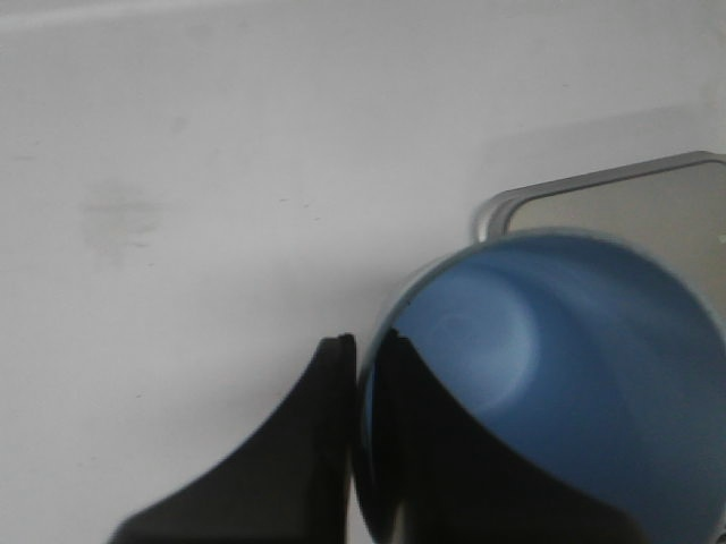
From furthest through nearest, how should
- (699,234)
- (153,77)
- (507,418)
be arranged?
(153,77)
(699,234)
(507,418)

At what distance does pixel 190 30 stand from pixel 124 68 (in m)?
0.041

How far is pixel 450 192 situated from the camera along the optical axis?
310 mm

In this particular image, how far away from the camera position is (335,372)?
10.5 cm

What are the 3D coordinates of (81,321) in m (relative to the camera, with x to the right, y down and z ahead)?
(-0.144, 0.038, 0.285)

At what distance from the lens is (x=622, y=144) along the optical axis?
0.322m

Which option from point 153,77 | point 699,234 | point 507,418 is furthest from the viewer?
point 153,77

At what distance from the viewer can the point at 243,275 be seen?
296mm

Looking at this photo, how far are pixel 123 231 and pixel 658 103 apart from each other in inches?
12.19

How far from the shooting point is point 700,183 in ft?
0.925

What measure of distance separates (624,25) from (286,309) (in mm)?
259

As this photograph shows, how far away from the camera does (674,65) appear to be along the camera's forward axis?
0.333 metres

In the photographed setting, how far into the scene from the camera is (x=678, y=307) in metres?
0.156

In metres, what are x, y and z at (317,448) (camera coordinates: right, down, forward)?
(-0.006, 0.028, 0.076)

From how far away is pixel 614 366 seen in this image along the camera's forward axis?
160 millimetres

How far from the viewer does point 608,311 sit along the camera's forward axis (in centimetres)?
16.3

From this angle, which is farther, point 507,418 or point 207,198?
point 207,198

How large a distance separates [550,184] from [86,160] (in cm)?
24.4

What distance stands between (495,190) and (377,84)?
90 millimetres

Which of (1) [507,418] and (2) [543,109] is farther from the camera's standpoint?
(2) [543,109]

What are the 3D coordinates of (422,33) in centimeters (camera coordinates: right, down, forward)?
(3.4, -12.3, 32.1)

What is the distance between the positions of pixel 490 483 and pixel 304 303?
23.4 centimetres
